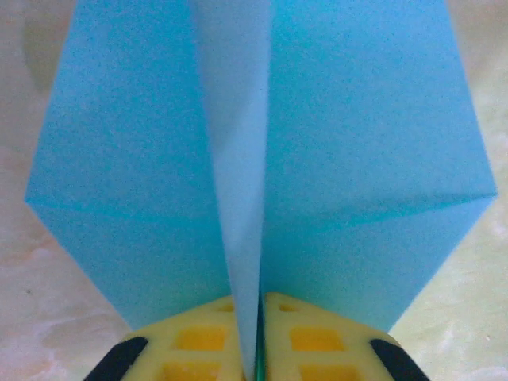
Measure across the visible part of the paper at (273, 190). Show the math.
Actual size ≈ 12.4 cm
Opposite edges: (27, 190), (495, 190)
Size in pixels = 495 - 27 = 468 px
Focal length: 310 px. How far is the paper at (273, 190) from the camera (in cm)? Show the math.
Depth = focal length * actual size / size in pixels = 310 * 12.4 / 468 = 8.2 cm
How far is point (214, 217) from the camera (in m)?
0.077
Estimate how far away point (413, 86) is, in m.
0.080
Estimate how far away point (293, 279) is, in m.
0.084
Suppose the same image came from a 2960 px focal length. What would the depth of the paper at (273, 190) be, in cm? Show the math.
Depth = focal length * actual size / size in pixels = 2960 * 12.4 / 468 = 78.4 cm
